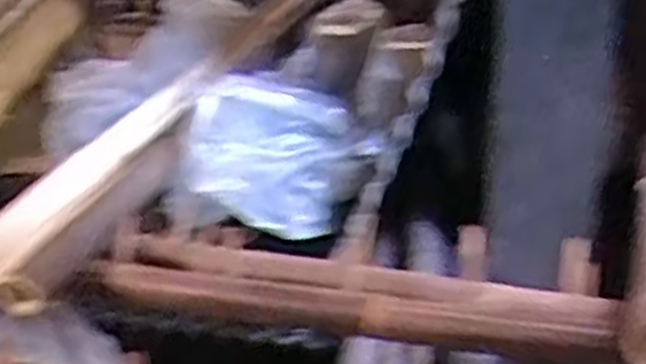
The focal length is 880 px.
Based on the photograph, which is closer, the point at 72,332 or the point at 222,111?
the point at 222,111

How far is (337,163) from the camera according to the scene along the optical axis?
1.592 metres

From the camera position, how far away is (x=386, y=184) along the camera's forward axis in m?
1.617

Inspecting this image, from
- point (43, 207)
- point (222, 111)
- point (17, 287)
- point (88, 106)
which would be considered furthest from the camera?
point (88, 106)

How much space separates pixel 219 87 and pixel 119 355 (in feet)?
2.837

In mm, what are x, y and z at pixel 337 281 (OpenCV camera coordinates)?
(20, 138, 1227)

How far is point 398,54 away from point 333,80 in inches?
11.91

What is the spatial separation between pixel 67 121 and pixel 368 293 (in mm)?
1042

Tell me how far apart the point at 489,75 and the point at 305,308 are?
621 millimetres

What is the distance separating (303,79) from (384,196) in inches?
13.05

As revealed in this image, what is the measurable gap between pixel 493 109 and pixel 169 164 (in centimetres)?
61.2

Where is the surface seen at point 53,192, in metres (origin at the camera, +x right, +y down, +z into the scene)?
(-0.507, 0.020, 1.633)

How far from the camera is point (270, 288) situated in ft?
4.003

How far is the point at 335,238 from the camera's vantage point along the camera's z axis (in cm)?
163.8

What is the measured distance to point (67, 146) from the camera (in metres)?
1.991

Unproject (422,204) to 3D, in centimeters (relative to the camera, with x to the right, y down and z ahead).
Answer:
(19.5, 4.5, 173.8)

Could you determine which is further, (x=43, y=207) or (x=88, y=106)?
(x=88, y=106)

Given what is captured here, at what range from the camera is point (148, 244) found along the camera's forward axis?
4.382 ft

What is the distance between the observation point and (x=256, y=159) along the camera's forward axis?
1.533 m

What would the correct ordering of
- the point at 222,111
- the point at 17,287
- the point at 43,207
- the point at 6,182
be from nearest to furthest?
the point at 17,287
the point at 222,111
the point at 43,207
the point at 6,182

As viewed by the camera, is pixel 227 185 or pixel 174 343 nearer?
pixel 227 185

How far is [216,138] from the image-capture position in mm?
1486

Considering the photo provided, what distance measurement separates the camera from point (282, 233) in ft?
5.219
